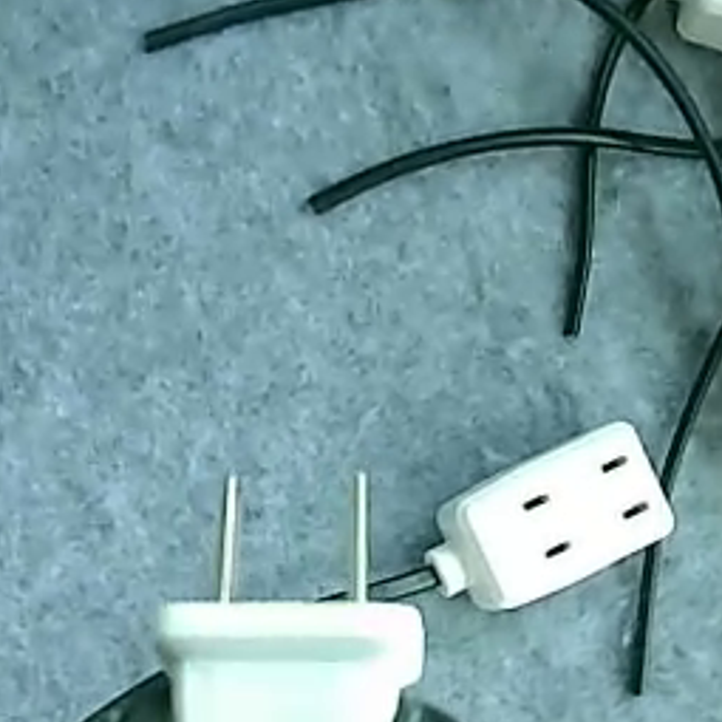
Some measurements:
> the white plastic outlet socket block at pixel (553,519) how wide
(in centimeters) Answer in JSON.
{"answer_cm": 3.0}
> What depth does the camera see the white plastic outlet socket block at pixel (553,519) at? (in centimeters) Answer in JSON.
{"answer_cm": 28.7}
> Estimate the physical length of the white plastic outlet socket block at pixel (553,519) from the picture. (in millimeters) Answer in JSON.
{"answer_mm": 56}
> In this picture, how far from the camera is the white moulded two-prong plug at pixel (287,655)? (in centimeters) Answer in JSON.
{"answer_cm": 12.1}
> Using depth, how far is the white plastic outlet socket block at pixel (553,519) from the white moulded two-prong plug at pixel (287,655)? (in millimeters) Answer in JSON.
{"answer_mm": 174}
